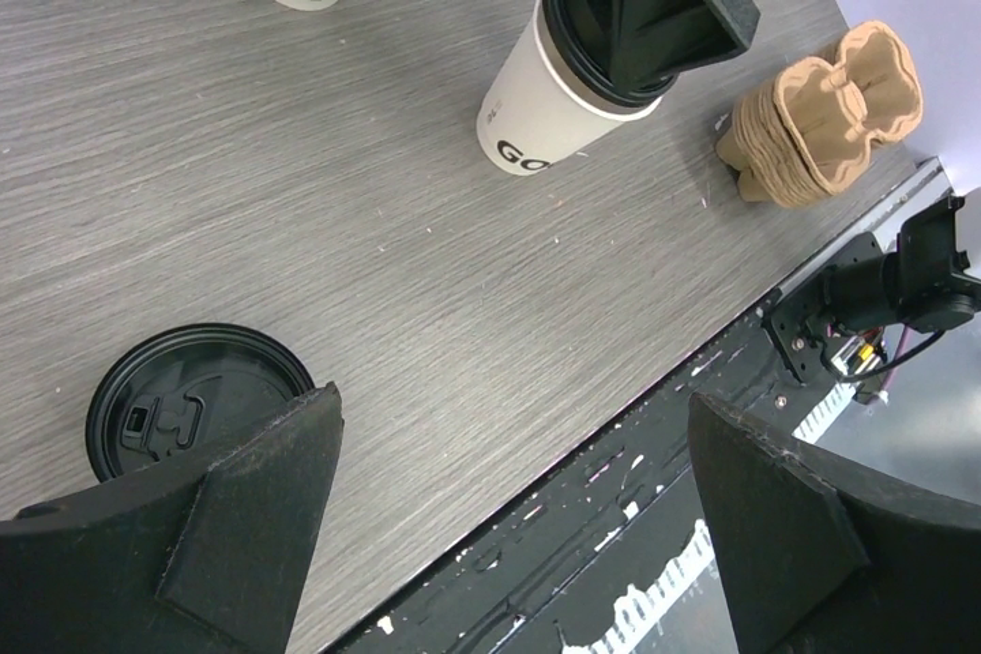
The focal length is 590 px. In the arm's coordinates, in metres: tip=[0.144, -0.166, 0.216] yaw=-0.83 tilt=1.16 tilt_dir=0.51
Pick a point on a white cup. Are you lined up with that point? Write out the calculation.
White cup: pixel (545, 115)
Going straight down, the gripper lands at: (342, 438)
Gap right in the picture ~ 0.083 m
Gap up in the picture ~ 0.178 m
Picture right, in the arm's axes = (cos(yaw), sin(yaw)) = (cos(-0.83), sin(-0.83)) = (0.675, -0.738)
Picture up, in the arm's axes = (-sin(yaw), cos(yaw)) = (0.738, 0.675)
Move = gap right * picture right + gap up * picture up = 0.083 * (0.675, -0.738) + 0.178 * (0.738, 0.675) = (0.187, 0.059) m
Target = tip + move = (0.144, -0.166) + (0.187, 0.059) = (0.331, -0.107) m
Distance to move = sqrt(0.187**2 + 0.059**2) = 0.196 m
Lined up (within 0.02 m)? 0.196 >= 0.02, so no
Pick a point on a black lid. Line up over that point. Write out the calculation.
Black lid: pixel (211, 375)
Going straight down, the gripper lands at: (342, 438)
Gap right in the picture ~ -0.068 m
Gap up in the picture ~ 0.026 m
Picture right, in the arm's axes = (cos(yaw), sin(yaw)) = (cos(-0.83), sin(-0.83)) = (0.675, -0.738)
Picture up, in the arm's axes = (-sin(yaw), cos(yaw)) = (0.738, 0.675)
Move = gap right * picture right + gap up * picture up = -0.068 * (0.675, -0.738) + 0.026 * (0.738, 0.675) = (-0.027, 0.068) m
Target = tip + move = (0.144, -0.166) + (-0.027, 0.068) = (0.117, -0.098) m
Distance to move = sqrt((-0.027)**2 + 0.068**2) = 0.073 m
Already lined up (within 0.02 m)? 0.073 >= 0.02, so no
